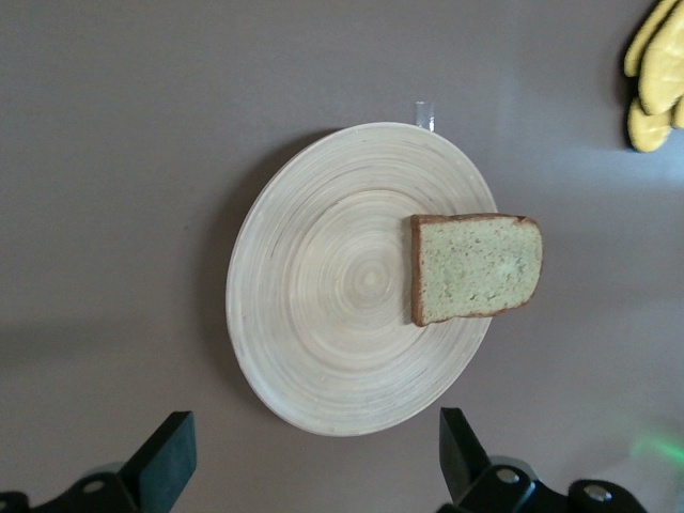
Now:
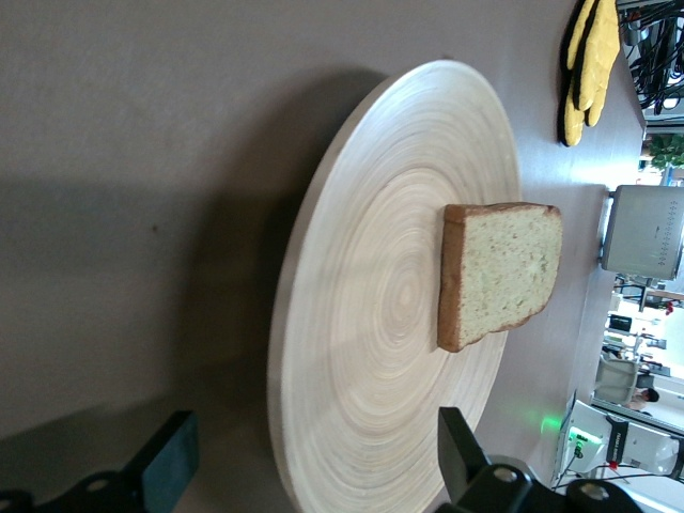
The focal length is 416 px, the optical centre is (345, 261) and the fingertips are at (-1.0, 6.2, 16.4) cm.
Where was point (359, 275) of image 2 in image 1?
[317, 259]
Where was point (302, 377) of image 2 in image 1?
[255, 309]
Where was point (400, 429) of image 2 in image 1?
[365, 371]
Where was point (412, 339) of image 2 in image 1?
[380, 311]
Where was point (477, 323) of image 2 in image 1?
[441, 307]
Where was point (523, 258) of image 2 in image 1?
[490, 259]
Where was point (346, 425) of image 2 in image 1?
[305, 353]
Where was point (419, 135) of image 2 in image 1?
[362, 169]
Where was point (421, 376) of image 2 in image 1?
[391, 341]
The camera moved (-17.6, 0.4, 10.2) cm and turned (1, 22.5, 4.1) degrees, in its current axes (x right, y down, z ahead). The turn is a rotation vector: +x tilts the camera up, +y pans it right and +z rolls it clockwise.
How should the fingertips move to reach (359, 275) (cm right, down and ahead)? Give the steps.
Same point in image 1: (317, 259)
Lens distortion: small
With the camera's turn undone = (317, 259) rotated by (-1, -22.5, -4.1) degrees = (139, 275)
Parallax in x = 139 - 359 = -220 px
Pixels from centre = 139 - 345 = -206 px
Depth = (focal length * move right - pixels from centre * move ahead) / parallax = (416 * (-17.6) - (-206) * 10.2) / (-220) = (-7321.6 - (-2101.2)) / (-220) = -5220.4 / (-220) = 23.7 cm
Right of the camera = (x - centre x) * depth / focal length = (359 - 345) * 23.7 / 416 = 0.8 cm
Down from the camera = (y - centre y) * depth / focal length = (275 - 261) * 23.7 / 416 = 0.8 cm
Offset = (right, down, depth) - fingertips = (0.8, 0.8, 23.7) - (-1.0, 6.2, 16.4) = (1.8, -5.4, 7.3) cm
Would the fingertips close on that exact spot? no
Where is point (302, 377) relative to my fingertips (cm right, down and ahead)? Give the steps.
Same point in image 1: (255, 309)
Lens distortion: small
With the camera's turn undone = (255, 309) rotated by (-1, -22.5, -4.1) degrees = (62, 340)
Parallax in x = 62 - 302 = -240 px
Pixels from centre = 62 - 345 = -283 px
Depth = (focal length * move right - pixels from centre * move ahead) / parallax = (416 * (-17.6) - (-283) * 10.2) / (-240) = (-7321.6 - (-2886.6)) / (-240) = -4435 / (-240) = 18.5 cm
Right of the camera = (x - centre x) * depth / focal length = (302 - 345) * 18.5 / 416 = -1.9 cm
Down from the camera = (y - centre y) * depth / focal length = (377 - 261) * 18.5 / 416 = 5.2 cm
Offset = (right, down, depth) - fingertips = (-1.9, 5.2, 18.5) - (-1.0, 6.2, 16.4) = (-0.9, -1.0, 2.1) cm
Would the fingertips close on that exact spot? no
